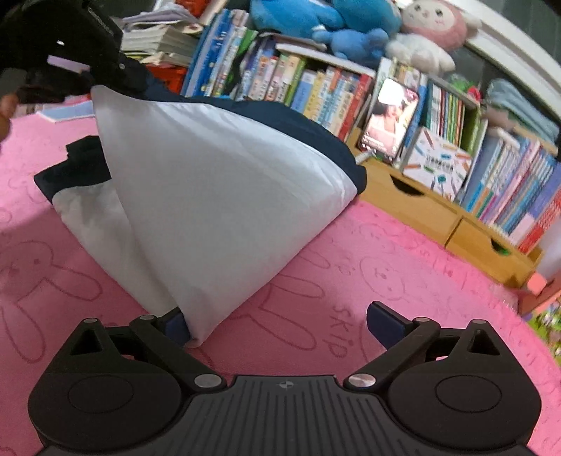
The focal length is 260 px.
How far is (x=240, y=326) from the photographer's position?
16.1cm

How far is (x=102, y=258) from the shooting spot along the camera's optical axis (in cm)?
15.3

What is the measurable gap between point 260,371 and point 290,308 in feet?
0.198

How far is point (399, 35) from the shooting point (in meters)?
0.384

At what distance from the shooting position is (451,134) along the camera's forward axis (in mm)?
416

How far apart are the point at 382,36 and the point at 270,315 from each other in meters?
0.493

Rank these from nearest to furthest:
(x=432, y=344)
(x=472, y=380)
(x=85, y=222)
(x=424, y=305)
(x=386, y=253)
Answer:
(x=472, y=380), (x=432, y=344), (x=85, y=222), (x=424, y=305), (x=386, y=253)

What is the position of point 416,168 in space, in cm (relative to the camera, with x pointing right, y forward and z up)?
(22.5, 40.5, 12.9)

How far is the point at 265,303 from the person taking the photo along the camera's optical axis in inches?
7.28

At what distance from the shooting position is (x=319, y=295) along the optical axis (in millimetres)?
213

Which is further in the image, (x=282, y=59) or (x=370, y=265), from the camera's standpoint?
(x=282, y=59)

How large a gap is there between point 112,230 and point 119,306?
6.7 centimetres

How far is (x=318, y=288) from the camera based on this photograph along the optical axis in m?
0.220

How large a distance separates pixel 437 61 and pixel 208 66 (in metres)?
0.462

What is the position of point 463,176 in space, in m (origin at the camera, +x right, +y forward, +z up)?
(0.318, 0.384, 0.119)

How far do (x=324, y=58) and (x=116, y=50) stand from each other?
1.291ft

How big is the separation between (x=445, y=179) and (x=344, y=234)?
24.5 centimetres

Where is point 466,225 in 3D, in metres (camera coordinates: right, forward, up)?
(0.334, 0.405, 0.032)

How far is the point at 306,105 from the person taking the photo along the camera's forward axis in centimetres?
46.6

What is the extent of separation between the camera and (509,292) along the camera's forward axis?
0.375 m

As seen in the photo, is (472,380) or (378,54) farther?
(378,54)

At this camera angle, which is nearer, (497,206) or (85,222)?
(85,222)

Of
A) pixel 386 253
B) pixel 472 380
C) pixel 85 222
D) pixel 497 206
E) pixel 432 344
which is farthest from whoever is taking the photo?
pixel 497 206
